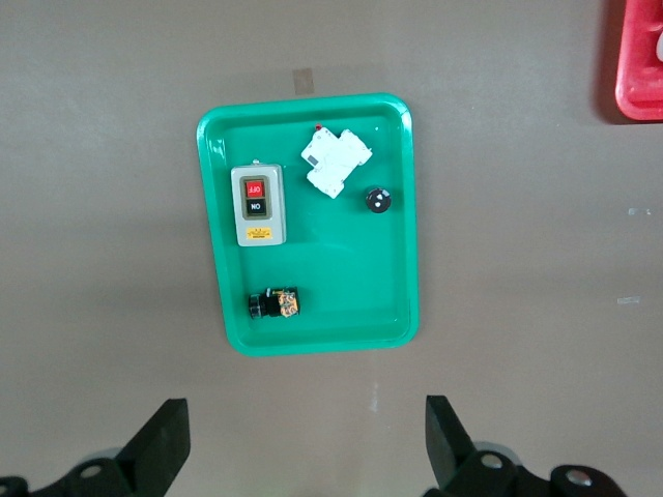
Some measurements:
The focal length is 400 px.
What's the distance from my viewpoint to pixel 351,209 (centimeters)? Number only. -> 53.5
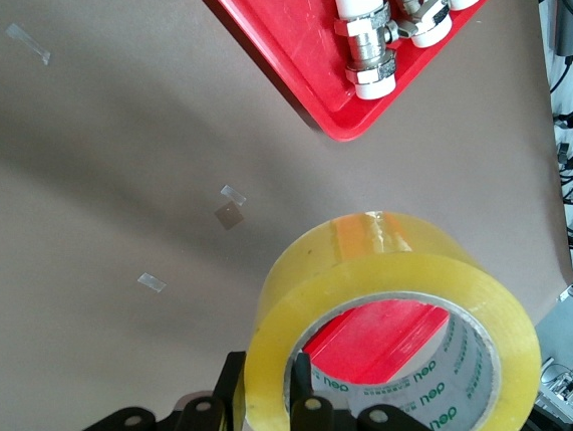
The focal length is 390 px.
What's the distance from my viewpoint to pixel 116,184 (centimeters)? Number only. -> 35.8
